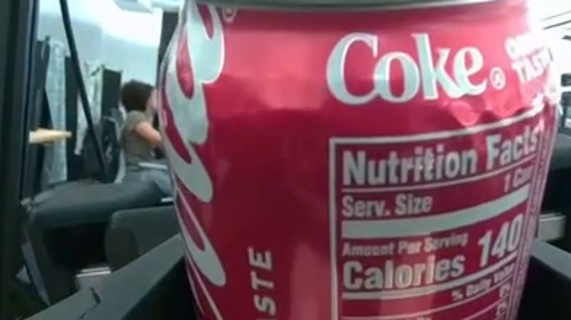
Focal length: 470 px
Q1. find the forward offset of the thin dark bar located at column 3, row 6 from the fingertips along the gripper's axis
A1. The remaining forward travel before the fingers are even with the thin dark bar located at column 3, row 6 is 0.264 m.

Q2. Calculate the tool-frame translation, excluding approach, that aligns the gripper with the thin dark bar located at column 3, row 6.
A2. In the tool frame, pointing the fingers straight at the thin dark bar located at column 3, row 6 calls for a shift of 0.236 m left and 0.043 m up.

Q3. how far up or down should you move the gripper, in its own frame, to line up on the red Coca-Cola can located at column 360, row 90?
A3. To line the gripper up with the red Coca-Cola can located at column 360, row 90 in its own frame, it must move 0.045 m up.

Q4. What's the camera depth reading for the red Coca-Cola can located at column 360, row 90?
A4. The red Coca-Cola can located at column 360, row 90 has a depth from the camera of 0.054 m.

